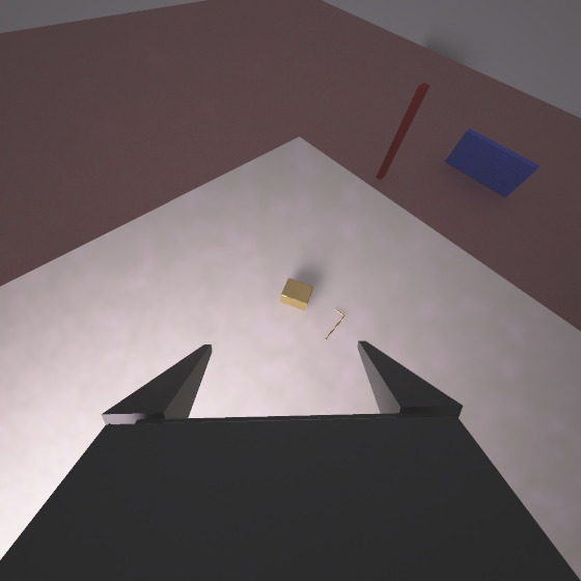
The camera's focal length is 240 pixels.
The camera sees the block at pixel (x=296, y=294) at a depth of 48 centimetres.
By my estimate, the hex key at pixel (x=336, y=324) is 49 centimetres from the camera.
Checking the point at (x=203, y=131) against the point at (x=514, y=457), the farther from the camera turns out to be the point at (x=203, y=131).
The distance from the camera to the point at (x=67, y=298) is 47 centimetres.
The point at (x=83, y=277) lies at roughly 49 centimetres from the camera.
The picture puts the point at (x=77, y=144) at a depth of 182 centimetres.
